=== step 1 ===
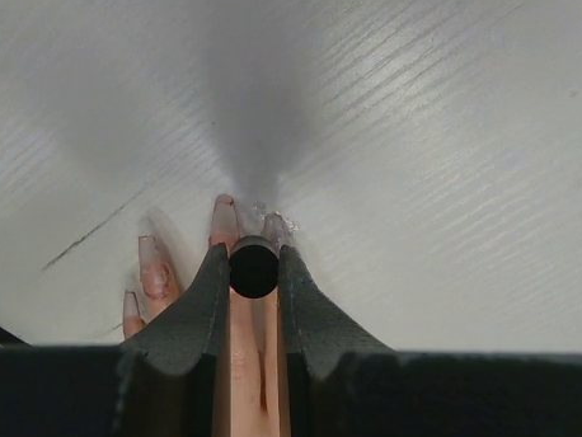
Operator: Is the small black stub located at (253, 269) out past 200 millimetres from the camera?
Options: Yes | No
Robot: No
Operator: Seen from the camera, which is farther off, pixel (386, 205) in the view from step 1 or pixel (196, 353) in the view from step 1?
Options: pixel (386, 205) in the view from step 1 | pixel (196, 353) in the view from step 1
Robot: pixel (386, 205) in the view from step 1
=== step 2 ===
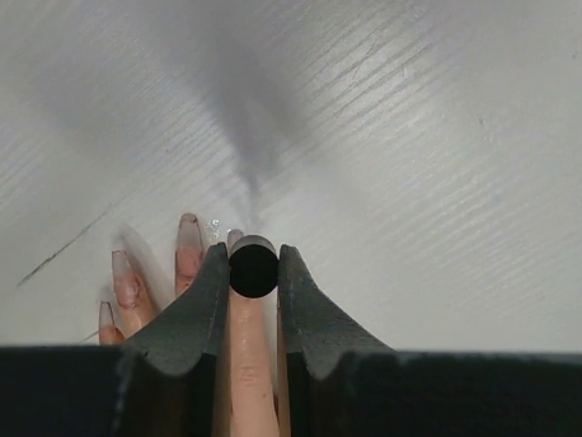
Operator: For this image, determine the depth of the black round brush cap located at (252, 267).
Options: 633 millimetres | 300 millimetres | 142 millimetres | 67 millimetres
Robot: 142 millimetres
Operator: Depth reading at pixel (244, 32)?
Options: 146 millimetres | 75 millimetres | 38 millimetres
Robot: 146 millimetres
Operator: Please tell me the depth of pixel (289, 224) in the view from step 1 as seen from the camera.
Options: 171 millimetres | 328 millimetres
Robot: 171 millimetres
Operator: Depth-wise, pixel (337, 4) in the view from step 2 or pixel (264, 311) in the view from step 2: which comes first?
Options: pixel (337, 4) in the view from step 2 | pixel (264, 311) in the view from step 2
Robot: pixel (337, 4) in the view from step 2
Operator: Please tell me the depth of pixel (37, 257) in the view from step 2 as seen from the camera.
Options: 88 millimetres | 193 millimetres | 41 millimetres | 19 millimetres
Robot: 193 millimetres
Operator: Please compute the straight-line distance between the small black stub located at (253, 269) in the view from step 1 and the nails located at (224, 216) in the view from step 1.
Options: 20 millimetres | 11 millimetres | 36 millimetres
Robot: 36 millimetres
